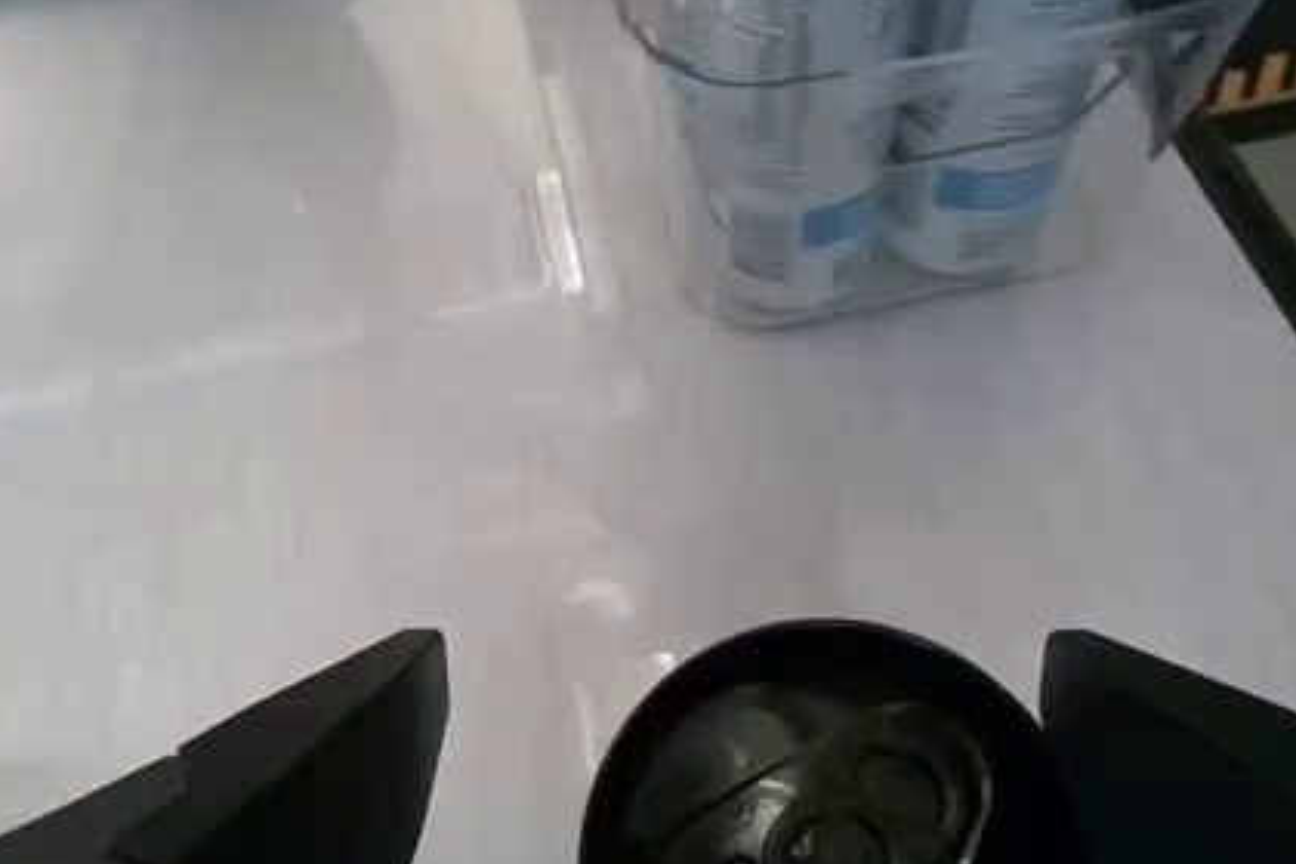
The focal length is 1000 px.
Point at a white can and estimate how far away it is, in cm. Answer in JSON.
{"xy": [800, 4], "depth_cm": 22.7}
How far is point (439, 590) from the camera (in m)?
0.294
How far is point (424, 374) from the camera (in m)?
0.332
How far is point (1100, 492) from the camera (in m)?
0.295
